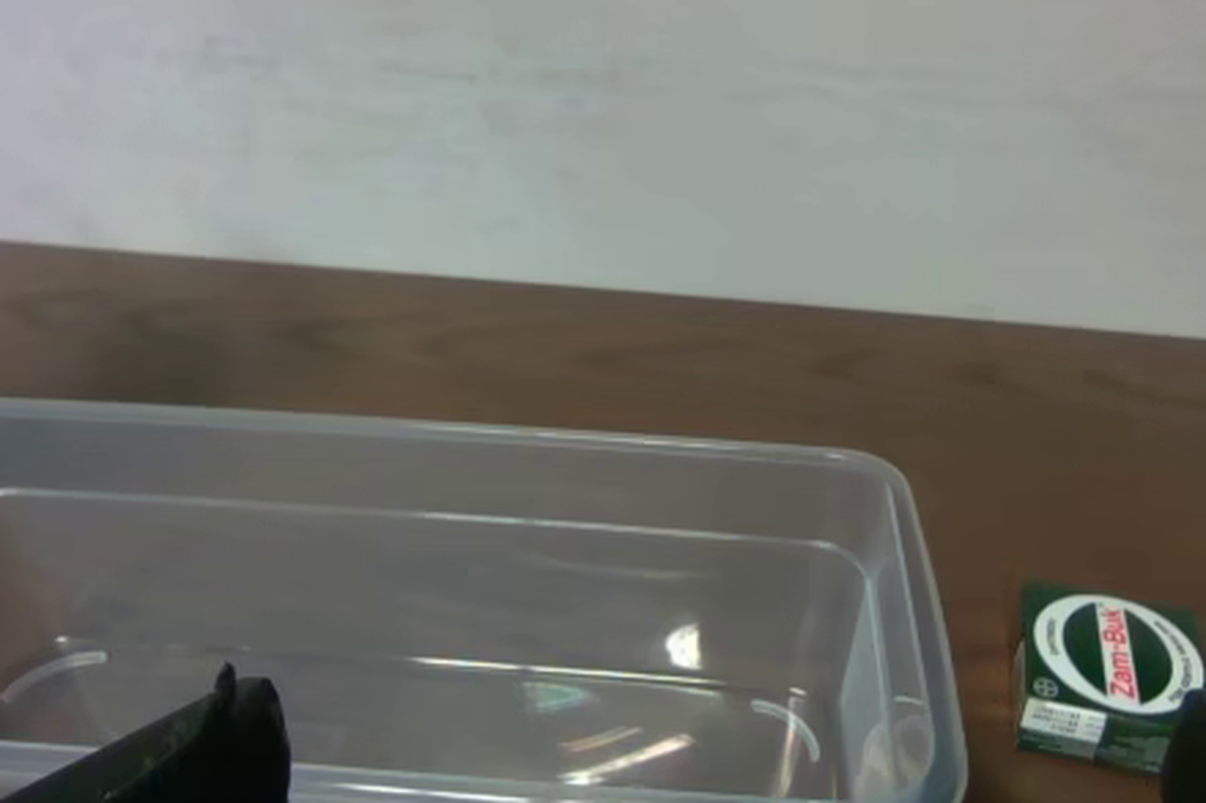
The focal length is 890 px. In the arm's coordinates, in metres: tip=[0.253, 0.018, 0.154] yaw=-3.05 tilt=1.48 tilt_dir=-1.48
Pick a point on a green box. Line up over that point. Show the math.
Green box: pixel (1114, 681)
Going straight down, the gripper lands: below the picture
Offset right in the picture ≈ 0.126 m
Offset up in the picture ≈ 0.150 m
Picture right, in the arm's axes = (cos(yaw), sin(yaw)) = (cos(-3.05), sin(-3.05)) = (-0.996, -0.091)
Picture up, in the arm's axes = (-sin(yaw), cos(yaw)) = (0.091, -0.996)
Move = offset right × picture right + offset up × picture up = 0.126 × (-0.996, -0.091) + 0.150 × (0.091, -0.996) = (-0.112, -0.161) m
Target = tip + move = (0.253, 0.018) + (-0.112, -0.161) = (0.141, -0.143) m
Length of the move = √((-0.112)² + (-0.161)²) = 0.196 m
Lined up before the move (within 0.02 m)? 0.196 ≥ 0.02, so no
